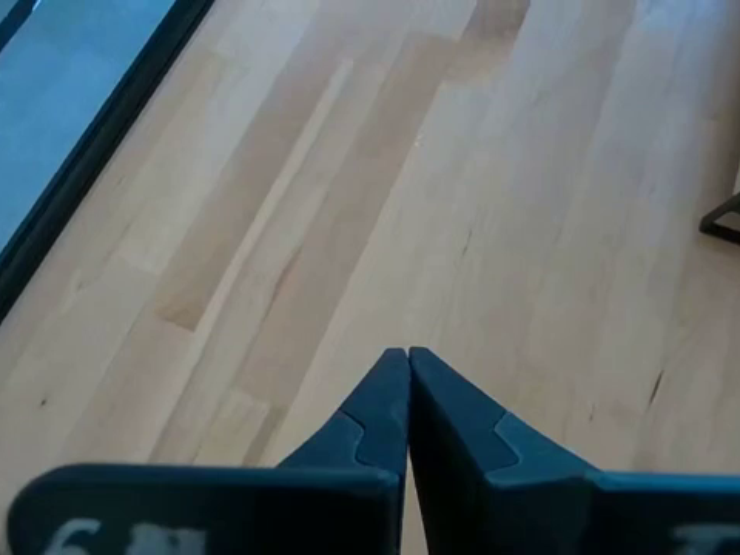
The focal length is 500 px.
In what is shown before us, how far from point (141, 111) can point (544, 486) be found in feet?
1.625

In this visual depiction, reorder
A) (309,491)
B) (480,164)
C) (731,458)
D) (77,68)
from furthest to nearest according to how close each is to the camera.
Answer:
1. (77,68)
2. (480,164)
3. (731,458)
4. (309,491)

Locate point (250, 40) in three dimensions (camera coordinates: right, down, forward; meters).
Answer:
(-0.115, -0.227, 0.476)

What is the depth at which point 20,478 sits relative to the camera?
34.9cm

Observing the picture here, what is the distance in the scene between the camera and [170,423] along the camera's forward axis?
1.184 ft

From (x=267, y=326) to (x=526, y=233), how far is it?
8.62 inches

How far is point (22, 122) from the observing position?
1.473 meters

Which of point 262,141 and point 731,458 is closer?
point 731,458

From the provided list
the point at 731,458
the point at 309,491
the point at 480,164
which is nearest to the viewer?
the point at 309,491

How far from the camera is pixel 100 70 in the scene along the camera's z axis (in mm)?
1530

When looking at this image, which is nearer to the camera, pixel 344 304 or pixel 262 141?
pixel 344 304

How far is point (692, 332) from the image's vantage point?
377 millimetres

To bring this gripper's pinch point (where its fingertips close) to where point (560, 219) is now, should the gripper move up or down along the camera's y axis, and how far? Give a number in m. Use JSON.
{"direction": "up", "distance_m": 0.067}

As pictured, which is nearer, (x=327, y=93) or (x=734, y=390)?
(x=734, y=390)

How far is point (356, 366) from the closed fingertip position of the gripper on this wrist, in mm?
268

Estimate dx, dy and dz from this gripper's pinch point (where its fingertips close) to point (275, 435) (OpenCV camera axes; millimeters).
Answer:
(-76, 94, 248)

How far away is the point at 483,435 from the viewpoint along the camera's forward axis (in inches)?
2.64

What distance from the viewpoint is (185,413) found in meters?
0.363

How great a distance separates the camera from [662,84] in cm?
45.1

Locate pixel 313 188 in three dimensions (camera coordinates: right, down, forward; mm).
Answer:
(-48, -75, 423)

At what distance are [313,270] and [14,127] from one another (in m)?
1.549

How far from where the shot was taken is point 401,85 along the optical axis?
1.496 ft

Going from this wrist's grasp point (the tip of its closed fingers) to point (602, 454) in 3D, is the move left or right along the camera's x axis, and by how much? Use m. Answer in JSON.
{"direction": "right", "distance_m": 0.155}

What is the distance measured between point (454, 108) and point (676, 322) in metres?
0.251

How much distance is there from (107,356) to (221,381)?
9.3 cm

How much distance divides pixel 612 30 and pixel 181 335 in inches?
18.68

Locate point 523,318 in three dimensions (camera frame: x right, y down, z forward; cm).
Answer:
(11.7, 3.1, 38.3)
